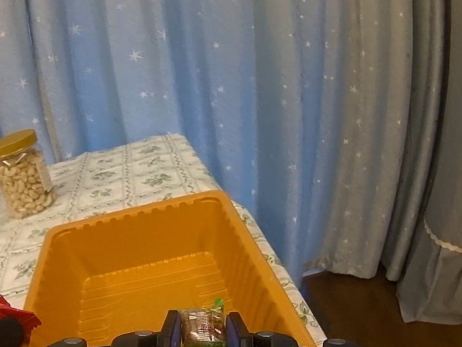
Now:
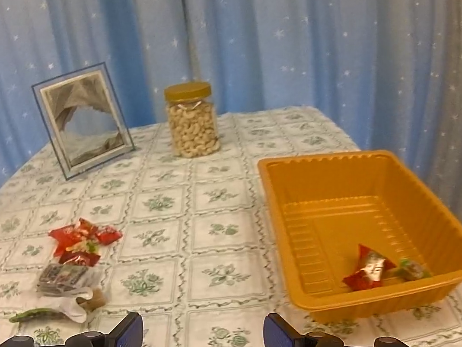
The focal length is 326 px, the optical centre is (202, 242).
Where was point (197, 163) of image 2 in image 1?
[24, 225]
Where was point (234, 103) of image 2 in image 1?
[97, 138]
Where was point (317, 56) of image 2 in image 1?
[182, 75]
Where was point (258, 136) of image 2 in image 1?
[99, 181]
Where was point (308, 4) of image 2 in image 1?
[167, 18]
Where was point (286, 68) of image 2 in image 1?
[145, 94]
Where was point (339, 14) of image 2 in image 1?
[209, 24]
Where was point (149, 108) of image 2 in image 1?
hidden
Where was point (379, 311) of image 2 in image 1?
out of view
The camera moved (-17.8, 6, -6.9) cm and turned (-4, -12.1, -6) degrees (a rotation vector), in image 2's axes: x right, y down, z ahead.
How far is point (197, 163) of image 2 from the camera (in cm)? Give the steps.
Match in image 1: (24, 225)
Lens distortion: too large to triangulate
Estimated depth ≈ 60.7 cm
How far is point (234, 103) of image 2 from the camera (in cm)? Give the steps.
Match in image 1: (97, 138)
Lens distortion: too large to triangulate
Estimated depth ≈ 90.9 cm
